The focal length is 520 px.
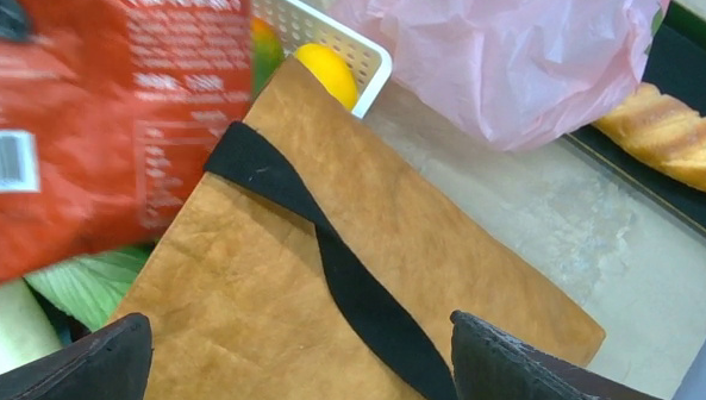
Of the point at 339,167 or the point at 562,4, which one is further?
the point at 562,4

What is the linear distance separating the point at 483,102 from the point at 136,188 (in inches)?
10.27

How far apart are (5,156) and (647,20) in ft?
1.323

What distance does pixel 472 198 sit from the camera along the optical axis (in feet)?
1.675

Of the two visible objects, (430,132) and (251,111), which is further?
(430,132)

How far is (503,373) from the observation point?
110mm

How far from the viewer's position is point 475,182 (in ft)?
1.689

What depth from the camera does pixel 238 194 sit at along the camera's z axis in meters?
0.298

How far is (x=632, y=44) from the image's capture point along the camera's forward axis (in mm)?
369

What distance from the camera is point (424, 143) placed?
1.711ft

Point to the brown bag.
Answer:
(269, 243)

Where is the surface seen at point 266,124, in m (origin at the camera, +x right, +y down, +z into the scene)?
(-0.053, -0.045, 0.314)

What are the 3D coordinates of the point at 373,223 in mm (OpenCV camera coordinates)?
(12, 15, 329)

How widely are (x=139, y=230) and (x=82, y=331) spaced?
155 millimetres

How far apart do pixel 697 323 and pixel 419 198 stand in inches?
12.72

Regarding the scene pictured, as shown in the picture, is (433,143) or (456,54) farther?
(433,143)

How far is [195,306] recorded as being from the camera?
0.964 feet

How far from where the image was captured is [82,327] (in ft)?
1.274

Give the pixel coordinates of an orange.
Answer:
(324,69)
